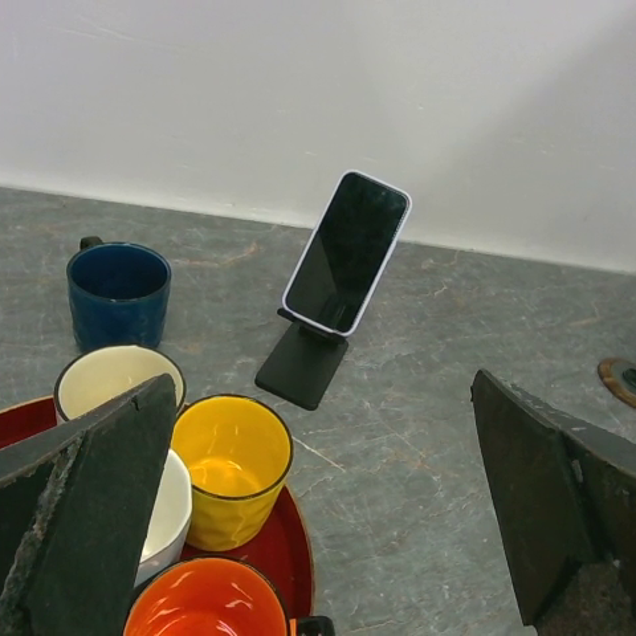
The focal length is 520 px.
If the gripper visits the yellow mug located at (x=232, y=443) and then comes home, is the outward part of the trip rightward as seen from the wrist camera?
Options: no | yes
no
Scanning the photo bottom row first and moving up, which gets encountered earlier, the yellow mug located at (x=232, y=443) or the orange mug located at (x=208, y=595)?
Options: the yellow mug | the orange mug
the orange mug
